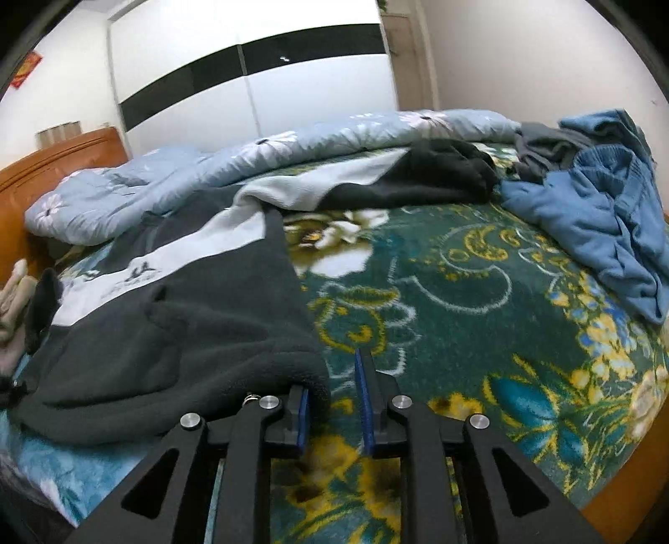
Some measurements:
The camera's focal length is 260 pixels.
Prompt: The bed @ (460, 293) to pixel (144, 441), how far, in millimetres? Roughly is fine.
Response: 217 mm

Prompt: How far does the camera sit from pixel (154, 309), in millimetres? Roughly is fine.
Response: 176 mm

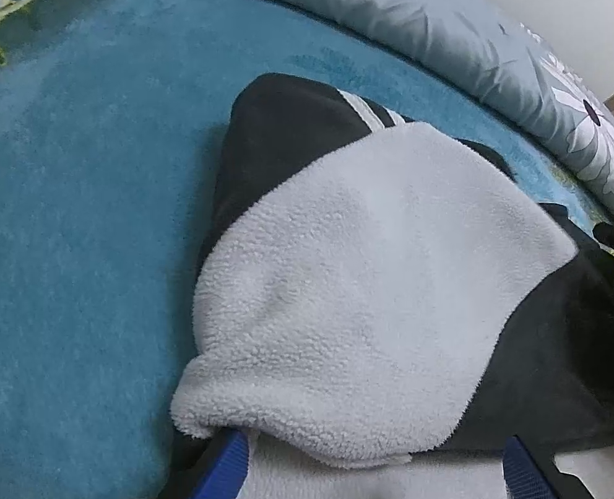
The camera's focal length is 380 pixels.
Prompt: The fleece jacket @ (366, 290) to pixel (297, 482), how far, in millimetres? Roughly is fine.
Response: 72 mm

Prompt: How far does the camera sit from the fleece jacket @ (366, 290), in millimetres? Roughly is fine.
Response: 130 mm

